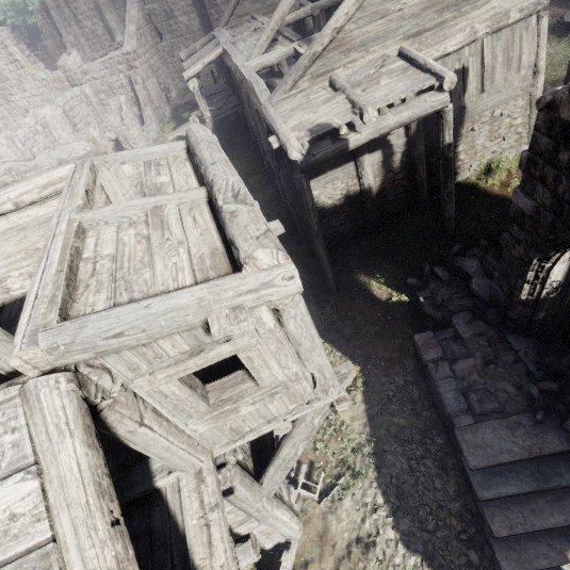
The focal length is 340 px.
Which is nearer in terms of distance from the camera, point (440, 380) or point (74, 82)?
point (440, 380)

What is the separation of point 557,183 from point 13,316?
41.0 feet

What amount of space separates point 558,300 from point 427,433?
4.51m

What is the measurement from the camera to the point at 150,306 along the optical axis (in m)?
3.27

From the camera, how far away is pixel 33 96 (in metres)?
27.4

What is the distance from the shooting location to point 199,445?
4.91 m

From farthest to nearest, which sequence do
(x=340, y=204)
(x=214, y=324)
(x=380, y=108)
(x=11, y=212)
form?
(x=340, y=204), (x=380, y=108), (x=11, y=212), (x=214, y=324)

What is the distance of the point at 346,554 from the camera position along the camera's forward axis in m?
8.24

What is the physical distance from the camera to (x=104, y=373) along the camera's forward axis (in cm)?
340

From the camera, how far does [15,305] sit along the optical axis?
9394 mm

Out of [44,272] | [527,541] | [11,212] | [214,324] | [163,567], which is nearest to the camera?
[214,324]

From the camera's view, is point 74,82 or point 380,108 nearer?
point 380,108

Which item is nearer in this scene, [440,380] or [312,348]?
[312,348]

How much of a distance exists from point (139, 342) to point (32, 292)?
4.32 feet

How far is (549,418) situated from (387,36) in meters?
10.8

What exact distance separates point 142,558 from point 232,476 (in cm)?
138

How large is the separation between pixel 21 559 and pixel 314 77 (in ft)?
37.1

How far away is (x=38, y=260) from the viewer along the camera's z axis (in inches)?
159

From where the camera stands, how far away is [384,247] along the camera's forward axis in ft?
42.3

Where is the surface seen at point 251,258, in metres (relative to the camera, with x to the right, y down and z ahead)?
(-0.32, -0.27, 3.42)

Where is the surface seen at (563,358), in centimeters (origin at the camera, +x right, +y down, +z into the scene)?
(644, 169, 776)

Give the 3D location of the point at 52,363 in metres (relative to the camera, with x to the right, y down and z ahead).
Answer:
(-2.04, 0.69, 3.12)

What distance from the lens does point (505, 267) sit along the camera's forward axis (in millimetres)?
8257
